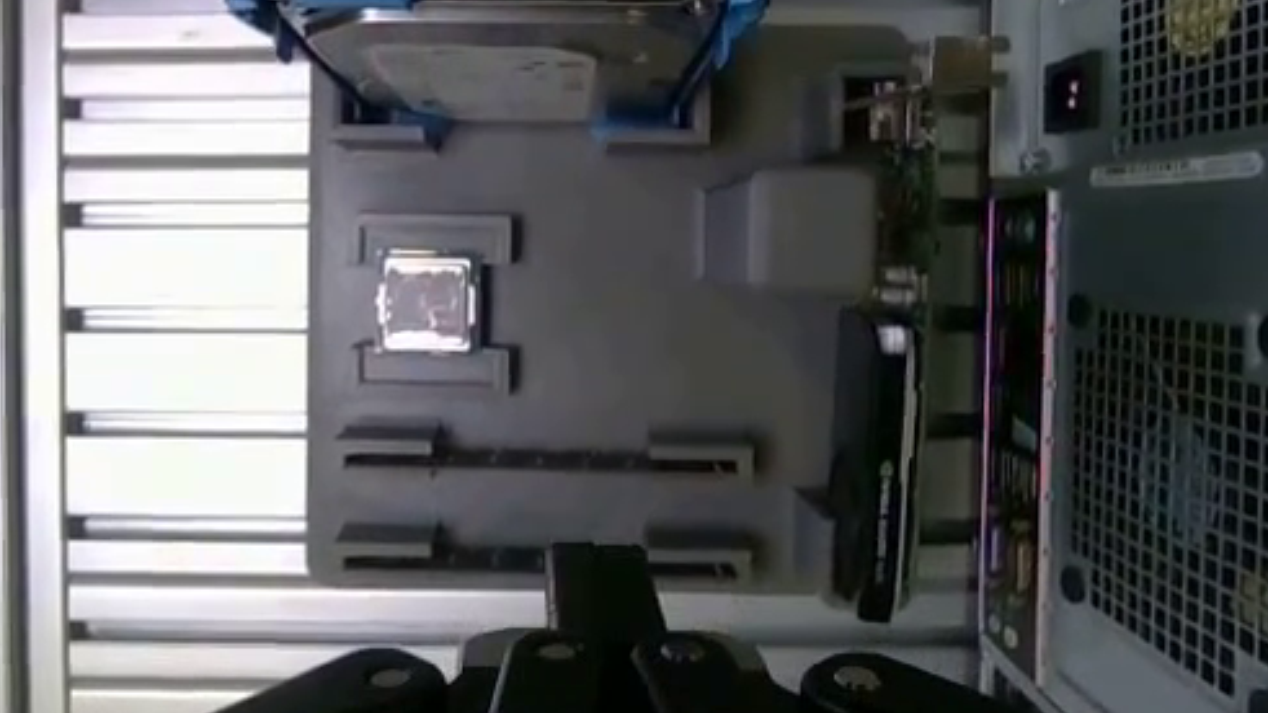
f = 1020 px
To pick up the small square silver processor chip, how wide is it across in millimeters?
roughly 36 mm
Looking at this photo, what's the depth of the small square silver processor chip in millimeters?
I'd estimate 359 mm.
